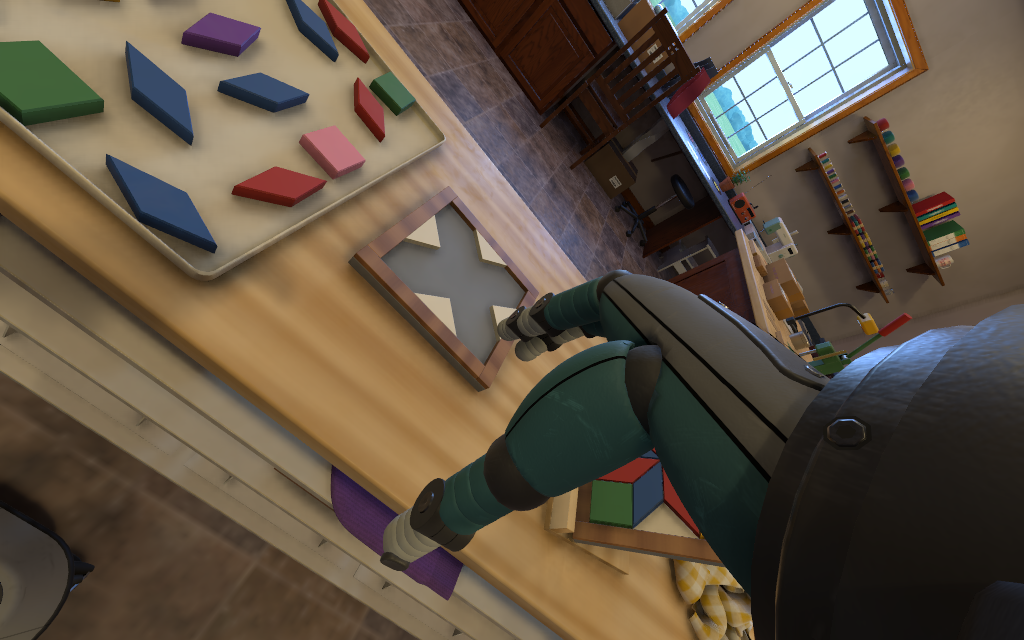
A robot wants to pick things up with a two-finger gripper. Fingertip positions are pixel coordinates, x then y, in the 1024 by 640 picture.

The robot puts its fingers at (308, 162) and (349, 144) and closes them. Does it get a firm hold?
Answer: Yes

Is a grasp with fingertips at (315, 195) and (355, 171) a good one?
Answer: No

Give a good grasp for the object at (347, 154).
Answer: [[308, 129], [355, 180]]

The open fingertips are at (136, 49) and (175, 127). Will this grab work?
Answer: No

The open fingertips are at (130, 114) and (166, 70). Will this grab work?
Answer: Yes

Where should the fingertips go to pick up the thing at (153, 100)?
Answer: [[91, 63], [214, 133]]

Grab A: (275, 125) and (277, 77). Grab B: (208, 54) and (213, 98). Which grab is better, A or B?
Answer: A

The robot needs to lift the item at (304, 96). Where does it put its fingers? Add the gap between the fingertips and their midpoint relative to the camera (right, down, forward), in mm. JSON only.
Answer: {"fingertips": [[231, 74], [286, 121]], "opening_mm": 61, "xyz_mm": [-274, -241, 414]}

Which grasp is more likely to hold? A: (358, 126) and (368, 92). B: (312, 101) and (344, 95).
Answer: A

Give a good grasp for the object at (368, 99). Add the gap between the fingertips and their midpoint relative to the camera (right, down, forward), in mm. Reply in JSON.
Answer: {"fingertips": [[349, 120], [385, 109]], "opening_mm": 80, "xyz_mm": [-198, -284, 525]}

